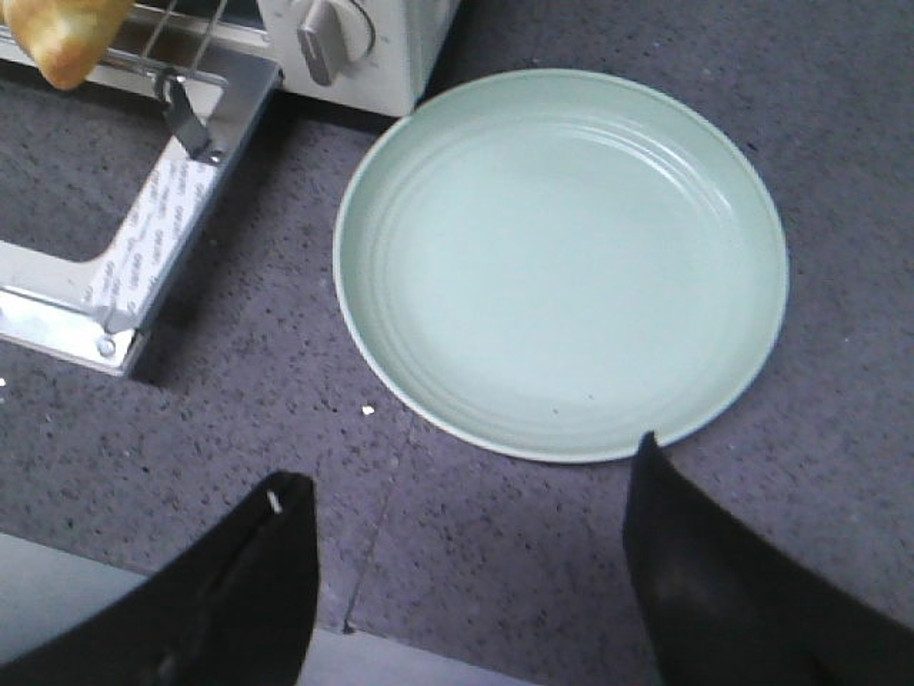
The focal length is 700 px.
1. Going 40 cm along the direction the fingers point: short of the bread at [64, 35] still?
No.
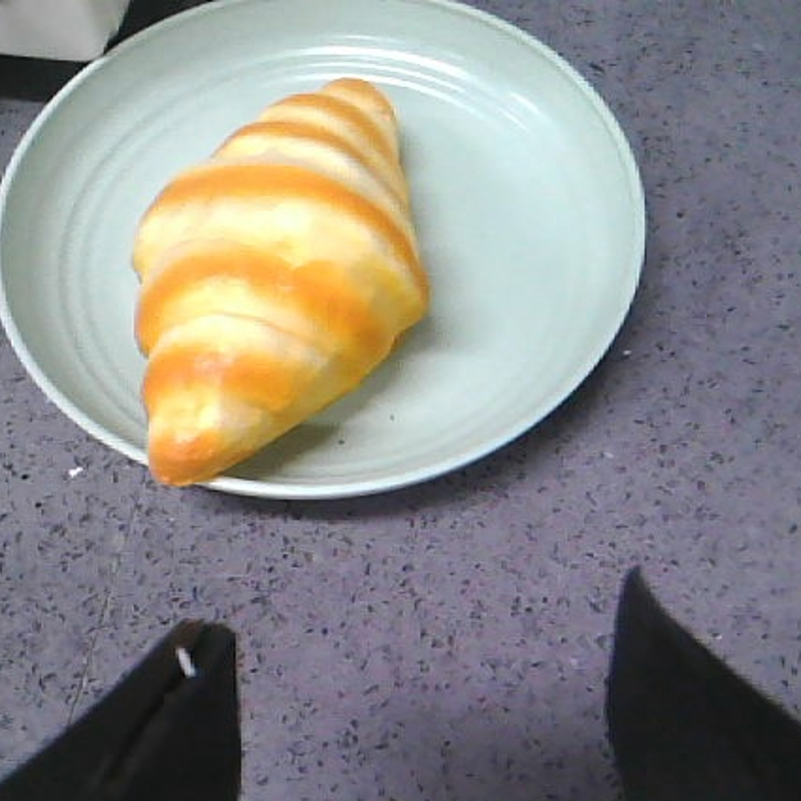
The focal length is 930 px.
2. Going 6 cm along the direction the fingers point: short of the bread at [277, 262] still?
Yes.
